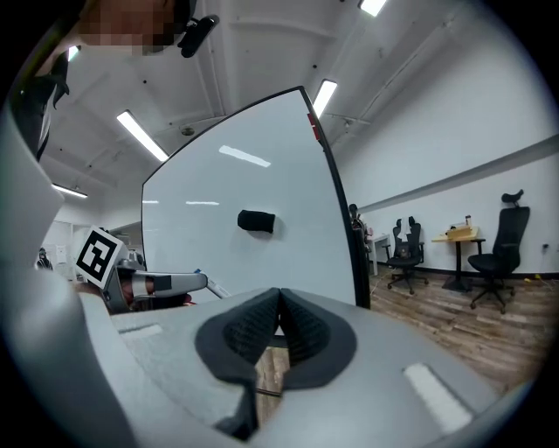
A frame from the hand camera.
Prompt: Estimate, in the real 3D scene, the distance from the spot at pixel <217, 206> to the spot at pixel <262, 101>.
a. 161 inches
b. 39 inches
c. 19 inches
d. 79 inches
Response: c

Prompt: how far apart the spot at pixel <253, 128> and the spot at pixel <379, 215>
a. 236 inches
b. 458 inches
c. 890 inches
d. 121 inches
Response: d

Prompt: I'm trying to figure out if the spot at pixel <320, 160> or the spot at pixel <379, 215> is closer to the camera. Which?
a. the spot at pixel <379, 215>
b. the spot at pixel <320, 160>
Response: b

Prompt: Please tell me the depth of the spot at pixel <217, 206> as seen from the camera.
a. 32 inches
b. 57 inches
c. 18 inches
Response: c

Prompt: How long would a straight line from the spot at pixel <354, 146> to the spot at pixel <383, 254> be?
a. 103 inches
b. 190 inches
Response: a

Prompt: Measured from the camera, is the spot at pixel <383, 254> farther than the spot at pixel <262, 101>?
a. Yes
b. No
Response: a

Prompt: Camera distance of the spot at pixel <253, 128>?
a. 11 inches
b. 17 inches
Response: b

